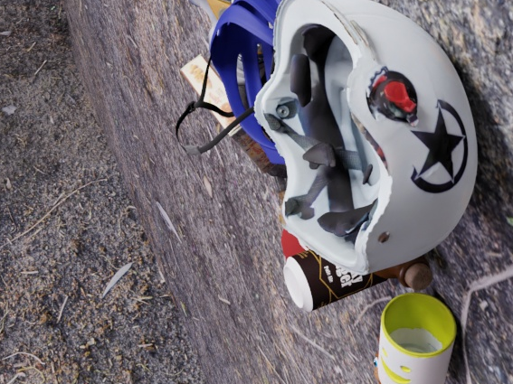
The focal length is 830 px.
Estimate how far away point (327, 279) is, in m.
1.012
